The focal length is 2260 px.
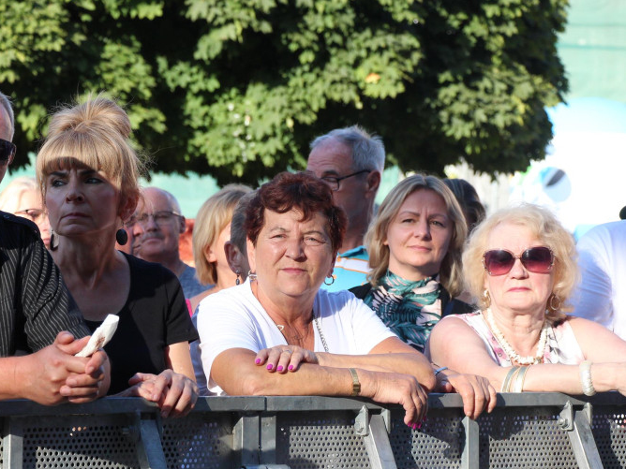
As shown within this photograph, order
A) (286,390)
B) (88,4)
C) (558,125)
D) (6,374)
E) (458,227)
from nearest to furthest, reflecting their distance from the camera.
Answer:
(6,374), (286,390), (458,227), (88,4), (558,125)

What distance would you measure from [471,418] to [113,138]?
2225 mm

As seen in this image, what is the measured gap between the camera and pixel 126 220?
8697mm

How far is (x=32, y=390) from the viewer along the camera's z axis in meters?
5.41

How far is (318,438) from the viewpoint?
640cm

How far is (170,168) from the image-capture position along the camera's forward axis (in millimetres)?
30207

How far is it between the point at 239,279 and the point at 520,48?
68.2 feet

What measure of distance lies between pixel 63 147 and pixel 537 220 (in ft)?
5.83

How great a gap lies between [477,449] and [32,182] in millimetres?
6204

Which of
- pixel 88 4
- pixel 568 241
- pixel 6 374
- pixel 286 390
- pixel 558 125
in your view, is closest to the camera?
pixel 6 374

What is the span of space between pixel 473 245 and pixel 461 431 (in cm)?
183

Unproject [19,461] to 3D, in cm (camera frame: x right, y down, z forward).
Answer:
(-72, 56, 555)

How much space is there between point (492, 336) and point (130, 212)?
57.6 inches

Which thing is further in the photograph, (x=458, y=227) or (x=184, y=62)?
(x=184, y=62)

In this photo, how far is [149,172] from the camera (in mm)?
11185

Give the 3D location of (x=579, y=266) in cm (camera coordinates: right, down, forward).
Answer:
(108, 13, 920)

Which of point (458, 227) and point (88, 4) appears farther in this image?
point (88, 4)

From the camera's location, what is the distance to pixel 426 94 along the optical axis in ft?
94.9

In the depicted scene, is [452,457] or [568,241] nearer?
[452,457]

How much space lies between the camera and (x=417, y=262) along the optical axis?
1020 cm

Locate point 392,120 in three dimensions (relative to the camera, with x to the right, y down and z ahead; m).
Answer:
(1.02, -1.48, 29.26)

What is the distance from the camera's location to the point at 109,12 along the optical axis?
28.0 metres

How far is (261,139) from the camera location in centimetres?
2789
